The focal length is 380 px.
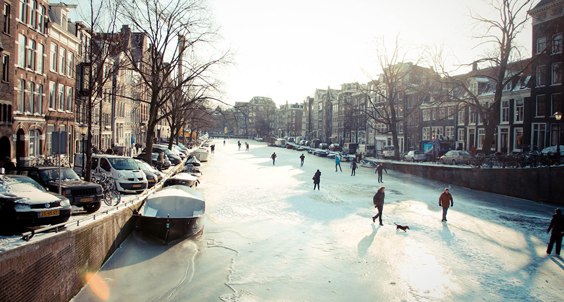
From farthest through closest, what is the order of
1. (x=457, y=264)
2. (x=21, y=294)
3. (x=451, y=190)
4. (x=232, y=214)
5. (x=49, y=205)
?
1. (x=451, y=190)
2. (x=232, y=214)
3. (x=457, y=264)
4. (x=49, y=205)
5. (x=21, y=294)

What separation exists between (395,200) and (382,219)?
5902mm

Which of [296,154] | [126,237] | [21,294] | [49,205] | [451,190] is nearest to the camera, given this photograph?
[21,294]

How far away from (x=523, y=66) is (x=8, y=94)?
43593 mm

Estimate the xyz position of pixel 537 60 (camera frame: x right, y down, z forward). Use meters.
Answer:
(23.37, -8.27, 34.69)

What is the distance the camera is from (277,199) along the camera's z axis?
2403 cm

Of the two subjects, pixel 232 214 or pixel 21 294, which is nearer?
pixel 21 294

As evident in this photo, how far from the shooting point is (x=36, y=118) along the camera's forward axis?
26078 mm

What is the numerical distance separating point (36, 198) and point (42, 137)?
21.3 meters

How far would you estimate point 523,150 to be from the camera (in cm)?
3628

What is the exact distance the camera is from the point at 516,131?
39.9 m

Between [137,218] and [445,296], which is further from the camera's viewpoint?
[137,218]

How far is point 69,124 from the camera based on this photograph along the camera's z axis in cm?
3186

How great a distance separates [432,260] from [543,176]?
57.2 feet

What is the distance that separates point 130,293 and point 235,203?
41.1 ft

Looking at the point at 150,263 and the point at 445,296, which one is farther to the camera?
the point at 150,263

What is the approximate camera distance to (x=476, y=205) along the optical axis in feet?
76.5

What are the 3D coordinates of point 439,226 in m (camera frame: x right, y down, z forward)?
(7.36, 3.56, 17.80)

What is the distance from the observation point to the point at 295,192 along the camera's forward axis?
2678cm

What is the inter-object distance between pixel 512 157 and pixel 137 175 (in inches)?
1016

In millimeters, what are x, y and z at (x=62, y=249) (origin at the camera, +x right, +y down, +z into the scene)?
(-5230, 2363, 9062)

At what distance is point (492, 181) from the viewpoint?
2889 cm

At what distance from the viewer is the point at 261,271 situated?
39.5 feet
